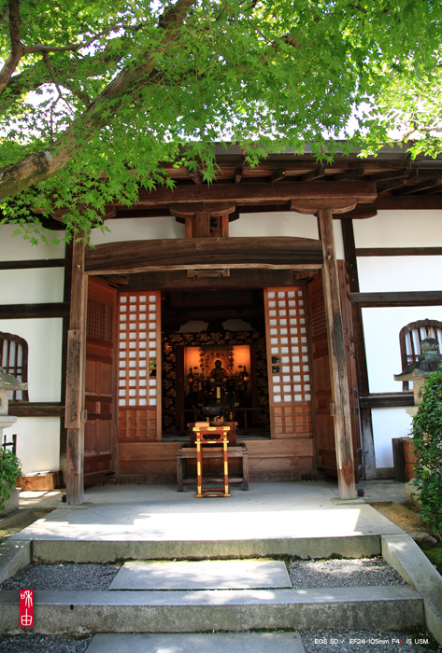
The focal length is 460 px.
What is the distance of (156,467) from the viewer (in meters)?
6.89

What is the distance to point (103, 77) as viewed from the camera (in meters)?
4.08

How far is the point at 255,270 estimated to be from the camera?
720 centimetres

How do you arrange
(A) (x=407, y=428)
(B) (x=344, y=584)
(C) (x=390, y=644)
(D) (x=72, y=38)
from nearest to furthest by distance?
(C) (x=390, y=644) → (B) (x=344, y=584) → (D) (x=72, y=38) → (A) (x=407, y=428)

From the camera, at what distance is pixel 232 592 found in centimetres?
328

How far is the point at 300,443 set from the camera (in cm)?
690

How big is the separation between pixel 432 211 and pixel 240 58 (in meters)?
5.22

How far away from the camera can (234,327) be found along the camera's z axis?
1258 centimetres

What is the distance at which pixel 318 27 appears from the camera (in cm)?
300

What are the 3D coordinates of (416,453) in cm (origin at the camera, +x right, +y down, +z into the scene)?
(173, 113, 405)

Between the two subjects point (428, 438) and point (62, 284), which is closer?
point (428, 438)

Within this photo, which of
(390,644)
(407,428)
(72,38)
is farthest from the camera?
(407,428)

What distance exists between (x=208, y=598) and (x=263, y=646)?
1.64 feet

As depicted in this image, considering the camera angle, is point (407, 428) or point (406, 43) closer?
point (406, 43)

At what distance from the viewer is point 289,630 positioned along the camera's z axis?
3.07m

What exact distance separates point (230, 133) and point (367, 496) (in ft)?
14.0

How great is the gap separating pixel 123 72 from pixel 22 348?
4695mm

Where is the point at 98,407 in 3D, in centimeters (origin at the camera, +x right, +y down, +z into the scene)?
(-178, 118, 667)

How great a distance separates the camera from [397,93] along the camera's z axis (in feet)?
20.5

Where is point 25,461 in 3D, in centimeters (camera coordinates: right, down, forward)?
(-279, 193, 656)

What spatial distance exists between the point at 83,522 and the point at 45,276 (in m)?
3.84

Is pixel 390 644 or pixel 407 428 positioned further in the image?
pixel 407 428

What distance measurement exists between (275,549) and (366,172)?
4.46 meters
